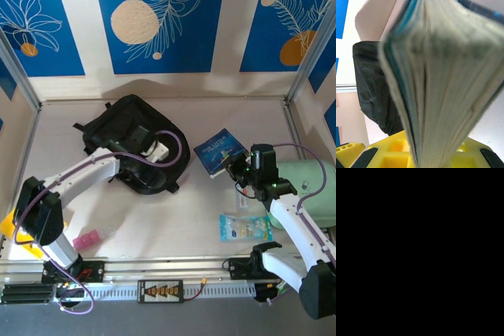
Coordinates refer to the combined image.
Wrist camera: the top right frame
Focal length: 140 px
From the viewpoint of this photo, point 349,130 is 78.9 centimetres away.
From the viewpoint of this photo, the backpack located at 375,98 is 42.8 centimetres away.
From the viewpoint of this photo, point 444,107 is 6.3 centimetres away.
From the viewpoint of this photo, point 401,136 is 7.5 centimetres away.
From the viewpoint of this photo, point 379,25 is 57.3 centimetres away.
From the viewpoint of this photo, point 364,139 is 80.1 centimetres away.
